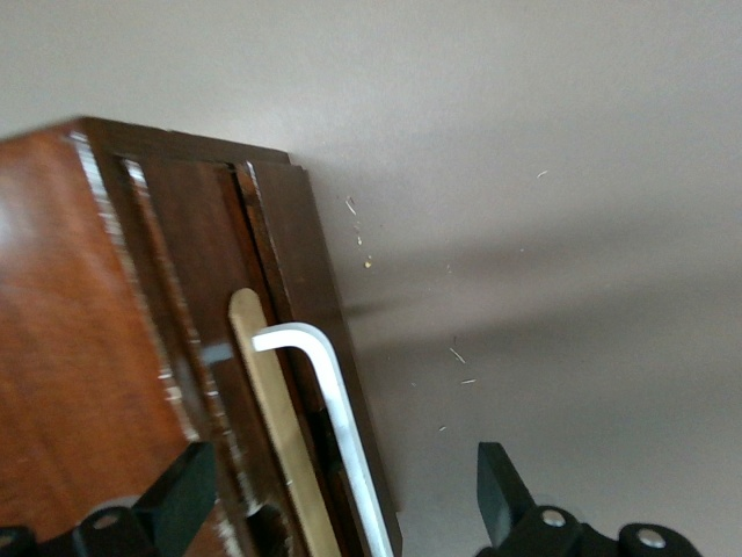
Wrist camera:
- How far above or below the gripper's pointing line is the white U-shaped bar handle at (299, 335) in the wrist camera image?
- Up: 1.4 in
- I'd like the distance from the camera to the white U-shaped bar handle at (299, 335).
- Approx. 7.7 in
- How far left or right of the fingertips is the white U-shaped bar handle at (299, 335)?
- Left: 0.9 in
